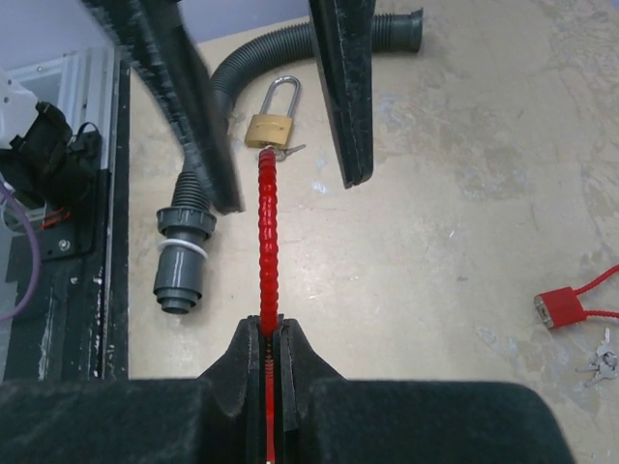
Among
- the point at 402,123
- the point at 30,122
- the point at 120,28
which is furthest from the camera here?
the point at 402,123

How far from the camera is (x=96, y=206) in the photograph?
1.745 feet

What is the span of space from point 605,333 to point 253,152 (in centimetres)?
43.3

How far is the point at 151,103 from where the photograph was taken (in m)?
0.62

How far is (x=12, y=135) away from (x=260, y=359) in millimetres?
437

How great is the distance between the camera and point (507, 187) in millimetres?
499

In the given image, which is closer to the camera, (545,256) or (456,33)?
(545,256)

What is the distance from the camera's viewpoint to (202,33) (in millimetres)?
687

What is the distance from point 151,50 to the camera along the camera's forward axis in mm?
98

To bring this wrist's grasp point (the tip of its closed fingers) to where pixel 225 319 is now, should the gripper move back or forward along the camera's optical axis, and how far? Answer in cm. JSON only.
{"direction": "forward", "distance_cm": 30.9}

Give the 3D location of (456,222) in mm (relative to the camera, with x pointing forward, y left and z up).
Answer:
(484, -164, 10)

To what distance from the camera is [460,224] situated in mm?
483

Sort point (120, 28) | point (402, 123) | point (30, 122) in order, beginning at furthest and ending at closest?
point (402, 123) → point (30, 122) → point (120, 28)

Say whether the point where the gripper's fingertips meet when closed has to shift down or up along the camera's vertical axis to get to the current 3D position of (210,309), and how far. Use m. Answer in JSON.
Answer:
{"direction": "down", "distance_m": 0.059}

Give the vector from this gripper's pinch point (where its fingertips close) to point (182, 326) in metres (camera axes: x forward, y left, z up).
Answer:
(0.310, 0.129, -0.077)

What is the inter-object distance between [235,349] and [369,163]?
6.3 centimetres

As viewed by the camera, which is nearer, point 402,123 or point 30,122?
point 30,122

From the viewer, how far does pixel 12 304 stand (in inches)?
18.93

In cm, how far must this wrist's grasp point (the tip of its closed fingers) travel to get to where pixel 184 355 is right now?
33.6

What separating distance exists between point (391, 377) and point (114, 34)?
0.39m

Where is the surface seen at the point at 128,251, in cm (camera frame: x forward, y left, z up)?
(50.8, 22.7, -2.5)

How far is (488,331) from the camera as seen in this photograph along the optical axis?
42.7 cm

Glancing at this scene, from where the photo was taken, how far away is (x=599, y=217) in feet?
1.55

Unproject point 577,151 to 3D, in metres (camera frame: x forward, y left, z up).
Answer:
(0.511, -0.312, 0.094)

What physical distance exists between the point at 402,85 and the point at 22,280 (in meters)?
0.56

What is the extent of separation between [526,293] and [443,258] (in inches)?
3.40

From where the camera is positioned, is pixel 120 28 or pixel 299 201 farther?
pixel 299 201
